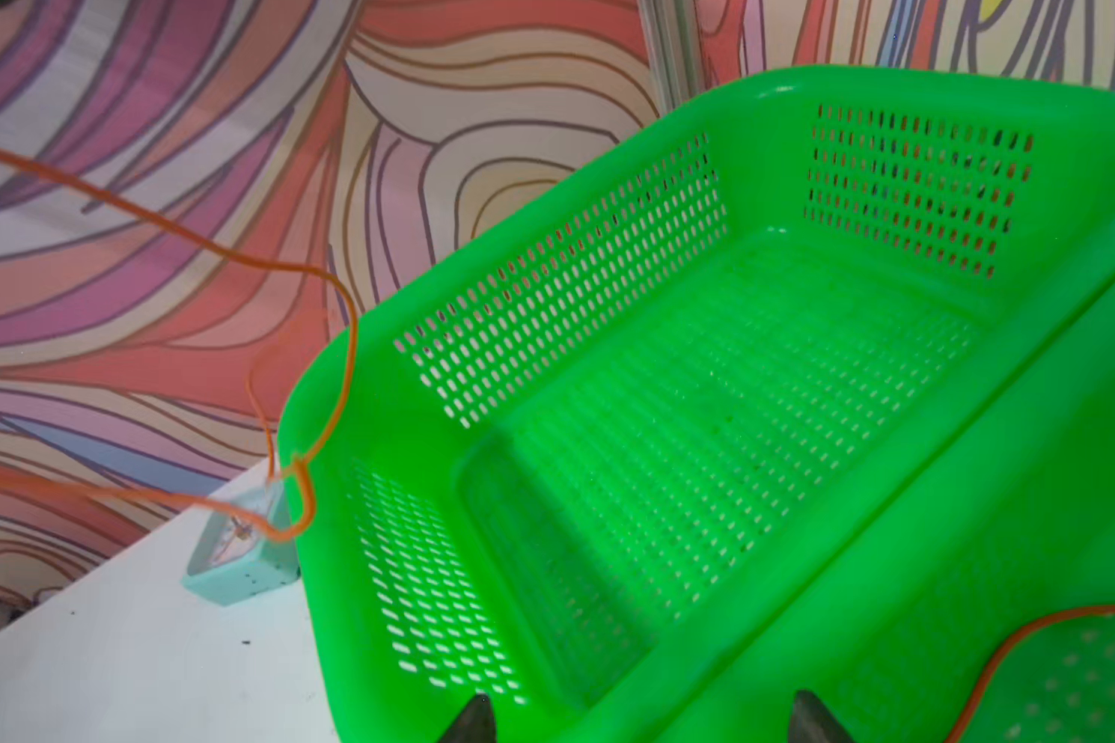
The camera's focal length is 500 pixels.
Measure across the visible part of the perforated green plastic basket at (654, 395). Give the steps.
Real size ≈ 37.3 cm
Edge pixels: (330, 701), (968, 77)
Apparent size = sqrt((968 - 330)^2 + (701 - 77)^2) = 892 px
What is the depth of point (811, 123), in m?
0.324
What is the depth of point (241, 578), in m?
0.305
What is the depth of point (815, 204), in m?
0.350
